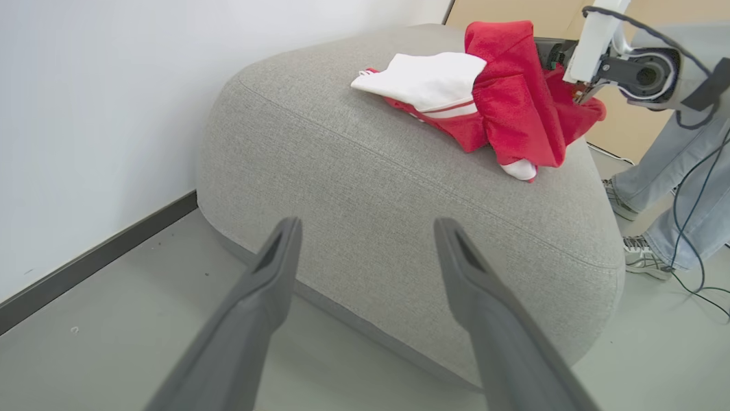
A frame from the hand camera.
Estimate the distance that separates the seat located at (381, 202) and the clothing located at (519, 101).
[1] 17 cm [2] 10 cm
[1] 17 cm

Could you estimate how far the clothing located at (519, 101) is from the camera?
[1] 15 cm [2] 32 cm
[2] 32 cm

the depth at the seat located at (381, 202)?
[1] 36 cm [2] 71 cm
[1] 36 cm

